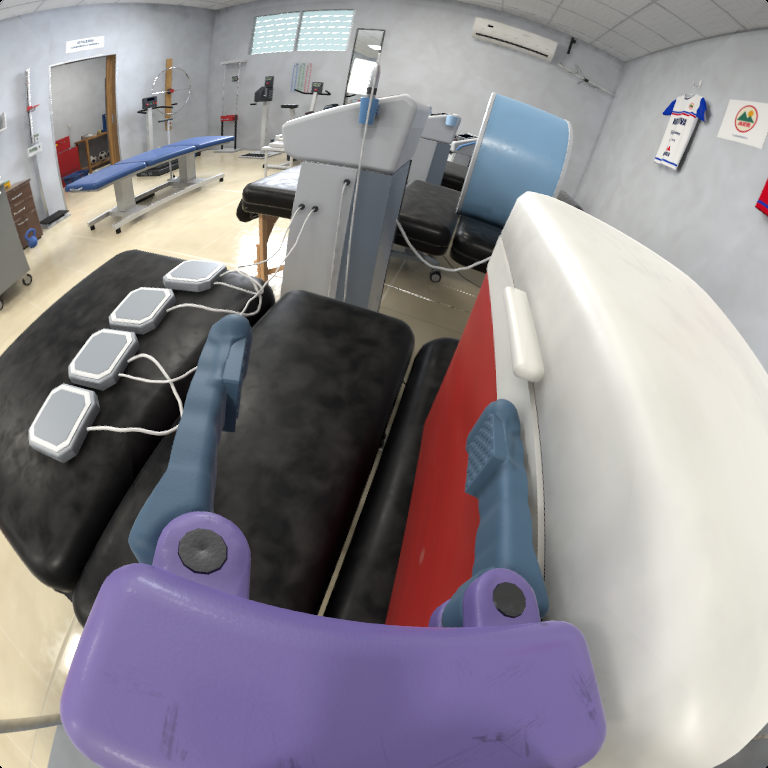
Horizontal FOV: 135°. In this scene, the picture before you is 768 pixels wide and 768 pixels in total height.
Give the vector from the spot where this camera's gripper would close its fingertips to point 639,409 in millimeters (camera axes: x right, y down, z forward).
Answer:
(75, 6, -67)

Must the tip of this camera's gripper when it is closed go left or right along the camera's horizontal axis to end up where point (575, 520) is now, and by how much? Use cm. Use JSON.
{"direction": "right", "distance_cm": 6.1}

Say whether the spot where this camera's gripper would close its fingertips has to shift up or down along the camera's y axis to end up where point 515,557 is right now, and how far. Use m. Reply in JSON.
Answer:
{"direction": "down", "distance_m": 0.045}

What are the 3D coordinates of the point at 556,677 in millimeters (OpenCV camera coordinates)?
(29, 49, 33)

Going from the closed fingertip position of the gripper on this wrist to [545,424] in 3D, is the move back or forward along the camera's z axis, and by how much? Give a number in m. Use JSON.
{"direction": "back", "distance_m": 0.023}

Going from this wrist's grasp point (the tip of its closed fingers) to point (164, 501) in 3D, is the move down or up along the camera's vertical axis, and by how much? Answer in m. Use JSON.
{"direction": "down", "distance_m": 0.023}

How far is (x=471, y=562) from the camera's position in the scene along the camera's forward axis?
139 millimetres

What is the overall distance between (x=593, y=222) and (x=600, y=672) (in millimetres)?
286

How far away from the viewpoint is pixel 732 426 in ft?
0.223

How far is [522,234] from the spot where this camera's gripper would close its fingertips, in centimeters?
16.0

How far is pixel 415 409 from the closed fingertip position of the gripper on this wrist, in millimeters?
366

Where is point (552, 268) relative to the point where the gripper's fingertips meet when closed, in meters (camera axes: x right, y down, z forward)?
(0.090, -0.058, 0.005)

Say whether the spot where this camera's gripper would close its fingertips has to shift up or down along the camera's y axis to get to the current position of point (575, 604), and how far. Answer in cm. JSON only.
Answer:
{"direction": "down", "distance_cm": 5.7}

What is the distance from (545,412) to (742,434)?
0.281 feet

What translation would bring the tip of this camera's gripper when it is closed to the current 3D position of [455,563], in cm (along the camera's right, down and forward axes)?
(4.6, 9.9, 2.4)

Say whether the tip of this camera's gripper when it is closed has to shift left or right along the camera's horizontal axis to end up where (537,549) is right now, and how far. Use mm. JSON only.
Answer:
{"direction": "right", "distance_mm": 56}

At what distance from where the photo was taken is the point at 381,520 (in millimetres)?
373

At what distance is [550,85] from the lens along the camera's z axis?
8.598 ft

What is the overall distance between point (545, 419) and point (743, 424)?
0.298ft

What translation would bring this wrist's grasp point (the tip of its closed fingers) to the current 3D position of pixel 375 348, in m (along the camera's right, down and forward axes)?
(-0.008, -0.062, 0.424)
